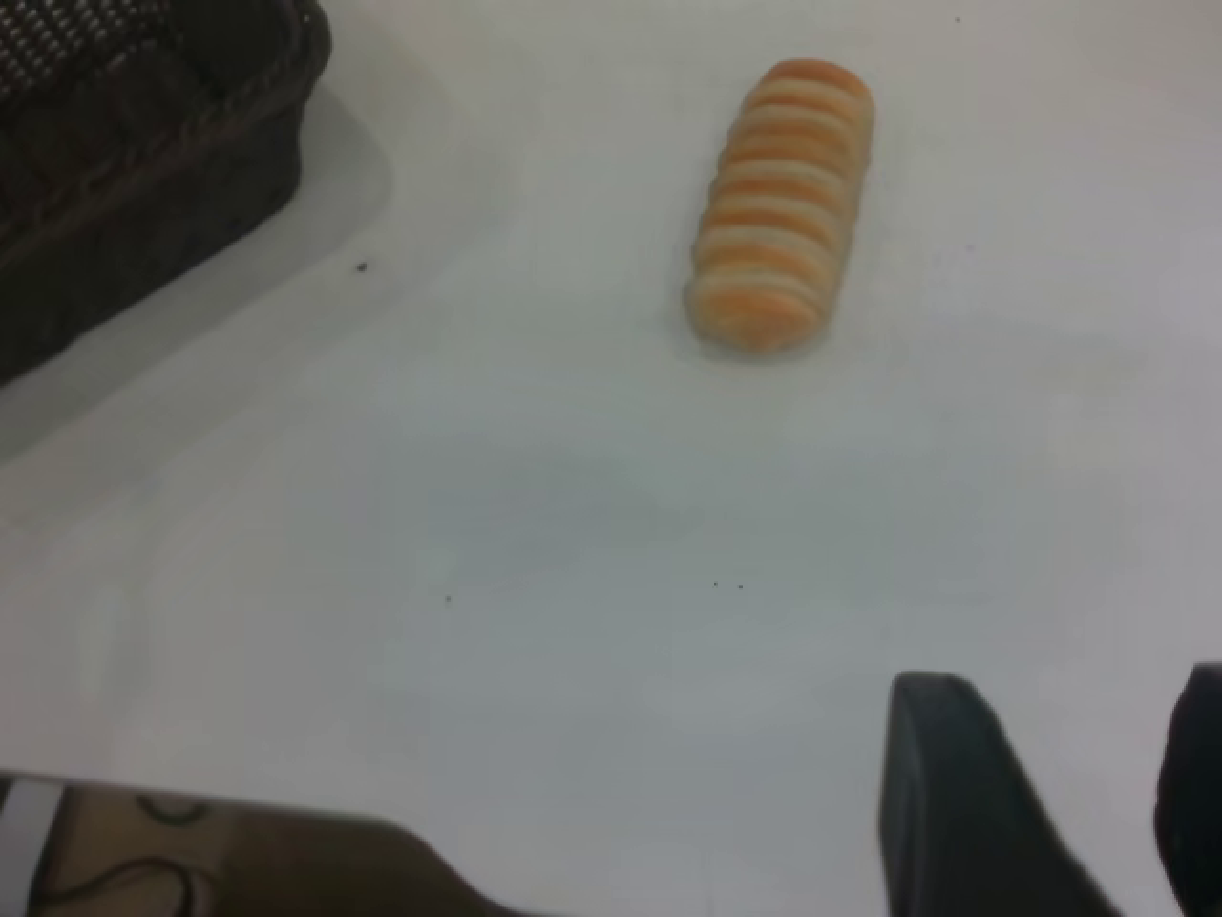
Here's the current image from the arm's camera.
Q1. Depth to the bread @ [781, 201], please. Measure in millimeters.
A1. 480 millimeters

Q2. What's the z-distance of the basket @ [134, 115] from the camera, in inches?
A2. 20.7 inches

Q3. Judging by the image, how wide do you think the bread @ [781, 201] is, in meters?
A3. 0.062 meters

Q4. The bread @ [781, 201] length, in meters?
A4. 0.134 meters

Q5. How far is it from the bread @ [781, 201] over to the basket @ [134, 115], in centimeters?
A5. 29.2 centimeters

